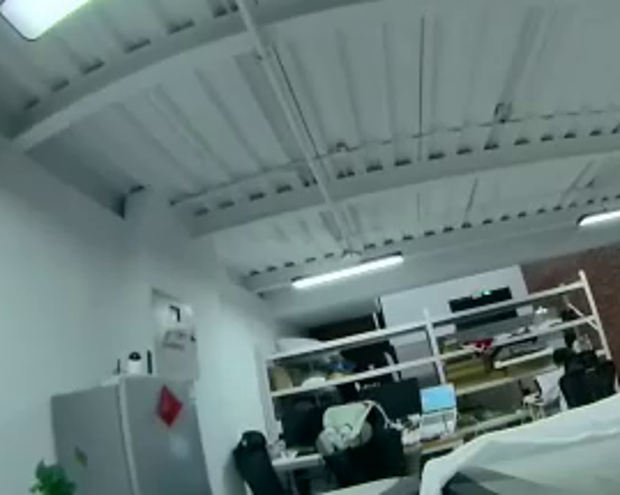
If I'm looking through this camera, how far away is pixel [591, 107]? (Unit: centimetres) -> Approximately 194.4cm
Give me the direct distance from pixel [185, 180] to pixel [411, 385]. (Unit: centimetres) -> Approximately 251.8cm
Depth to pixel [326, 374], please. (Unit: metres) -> Approximately 3.905m
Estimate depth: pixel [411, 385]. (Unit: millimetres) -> Approximately 2897mm
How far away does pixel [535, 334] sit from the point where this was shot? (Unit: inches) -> Approximately 119.4in
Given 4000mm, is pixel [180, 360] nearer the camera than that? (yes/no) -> Yes
